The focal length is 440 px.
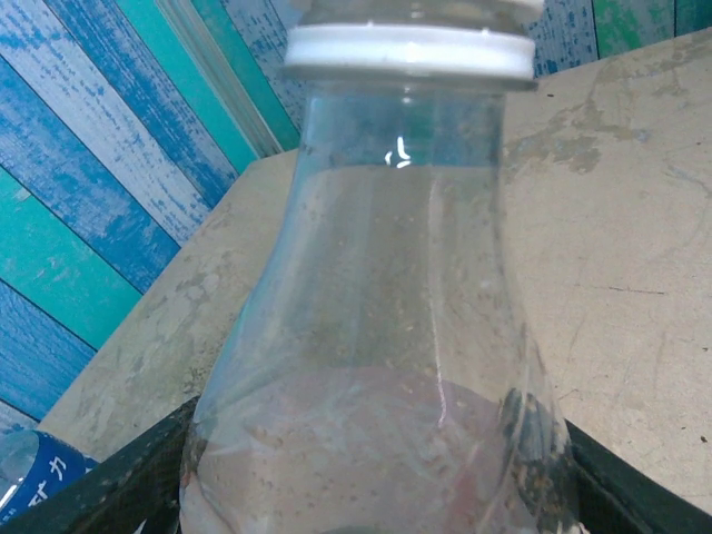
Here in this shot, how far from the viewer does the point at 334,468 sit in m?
0.060

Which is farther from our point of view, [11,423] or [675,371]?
[11,423]

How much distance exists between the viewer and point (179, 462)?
7.6 cm

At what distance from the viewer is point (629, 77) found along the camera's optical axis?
450 millimetres

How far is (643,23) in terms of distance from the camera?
518mm

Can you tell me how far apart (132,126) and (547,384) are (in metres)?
0.630

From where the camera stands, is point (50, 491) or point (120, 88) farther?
point (120, 88)

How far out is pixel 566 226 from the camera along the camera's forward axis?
0.338m

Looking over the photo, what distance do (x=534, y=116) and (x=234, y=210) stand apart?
1.414ft

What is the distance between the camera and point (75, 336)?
1.720ft

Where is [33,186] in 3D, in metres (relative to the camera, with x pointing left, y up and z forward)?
(0.382, 0.096, 0.506)

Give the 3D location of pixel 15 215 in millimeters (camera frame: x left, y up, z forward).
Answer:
(389, 59, 487)

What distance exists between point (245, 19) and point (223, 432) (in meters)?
0.748

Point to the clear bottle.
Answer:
[367, 334]

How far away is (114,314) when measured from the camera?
566 millimetres

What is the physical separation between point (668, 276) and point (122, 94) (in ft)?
2.223

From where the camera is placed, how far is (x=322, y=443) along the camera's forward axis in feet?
0.205

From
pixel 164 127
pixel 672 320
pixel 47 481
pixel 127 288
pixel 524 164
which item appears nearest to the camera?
pixel 47 481
